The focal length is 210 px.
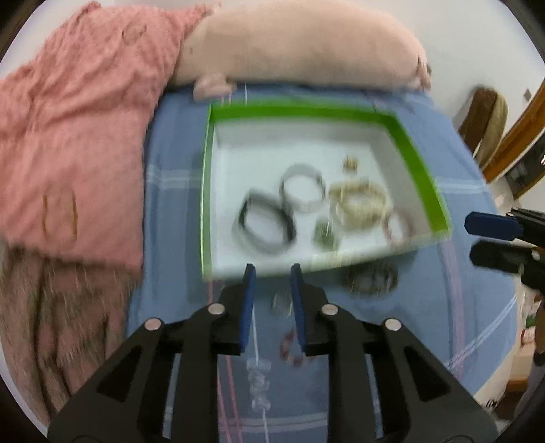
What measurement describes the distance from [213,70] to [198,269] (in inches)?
13.61

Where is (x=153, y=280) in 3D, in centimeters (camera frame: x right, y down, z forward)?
(-13.8, 7.3, 20.8)

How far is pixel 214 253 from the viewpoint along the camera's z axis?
0.742ft

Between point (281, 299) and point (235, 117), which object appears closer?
point (281, 299)

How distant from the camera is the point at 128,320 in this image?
18.5 cm

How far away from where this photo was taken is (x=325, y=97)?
0.36 meters

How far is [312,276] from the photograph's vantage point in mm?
228

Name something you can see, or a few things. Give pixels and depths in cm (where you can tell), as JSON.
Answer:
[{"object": "pink towel", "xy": [78, 130]}, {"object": "clear bead string", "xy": [259, 384]}, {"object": "green-rimmed white tray", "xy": [307, 114], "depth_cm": 25.8}, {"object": "dark beaded bracelet", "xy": [371, 280]}, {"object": "black bangle", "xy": [264, 225]}, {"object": "pink bangle", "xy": [396, 226]}]

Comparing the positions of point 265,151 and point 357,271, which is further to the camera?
point 265,151

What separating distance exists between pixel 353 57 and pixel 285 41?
0.14 metres

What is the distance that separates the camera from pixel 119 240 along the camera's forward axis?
17.7 centimetres

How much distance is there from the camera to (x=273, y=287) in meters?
0.22

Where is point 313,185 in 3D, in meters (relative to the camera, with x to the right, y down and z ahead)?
(0.056, -0.044, 0.274)

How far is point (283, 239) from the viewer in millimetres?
242

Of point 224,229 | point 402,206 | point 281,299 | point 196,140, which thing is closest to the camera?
point 281,299

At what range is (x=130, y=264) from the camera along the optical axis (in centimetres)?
19.4

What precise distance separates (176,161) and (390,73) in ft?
1.53

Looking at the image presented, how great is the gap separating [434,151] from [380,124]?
0.641ft
